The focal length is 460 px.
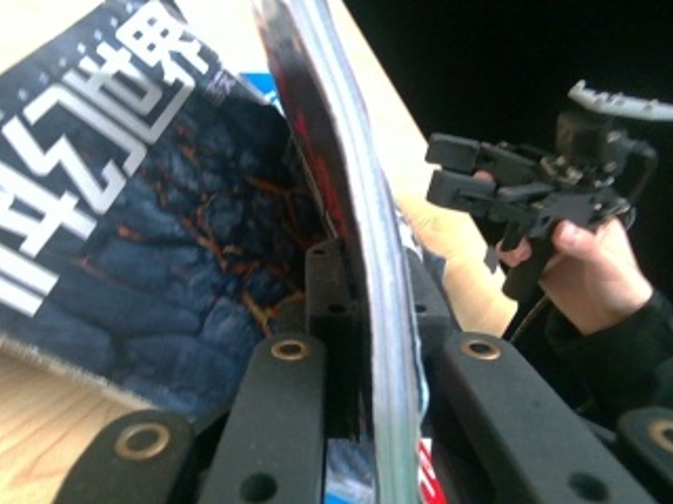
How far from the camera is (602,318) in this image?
364 mm

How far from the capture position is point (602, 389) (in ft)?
1.237

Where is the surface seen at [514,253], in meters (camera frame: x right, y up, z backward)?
(0.129, -0.001, -0.340)

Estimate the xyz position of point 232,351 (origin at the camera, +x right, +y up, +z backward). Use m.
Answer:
(-0.039, -0.038, -0.170)

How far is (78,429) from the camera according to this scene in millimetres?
167

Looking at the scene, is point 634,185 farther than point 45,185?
Yes

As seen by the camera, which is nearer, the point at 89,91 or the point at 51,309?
the point at 51,309

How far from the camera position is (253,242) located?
20.2cm

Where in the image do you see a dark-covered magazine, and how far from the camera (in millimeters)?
(106, 211), 157 millimeters

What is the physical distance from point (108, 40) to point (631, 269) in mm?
369

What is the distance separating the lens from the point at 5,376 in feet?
0.514

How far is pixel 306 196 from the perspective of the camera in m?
0.247

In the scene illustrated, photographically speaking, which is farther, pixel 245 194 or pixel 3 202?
pixel 245 194

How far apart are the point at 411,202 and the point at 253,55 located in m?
0.213

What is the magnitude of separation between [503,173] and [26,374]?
0.334m

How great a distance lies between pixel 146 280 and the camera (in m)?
0.157

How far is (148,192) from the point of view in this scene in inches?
6.82

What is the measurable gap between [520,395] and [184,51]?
22.9 cm
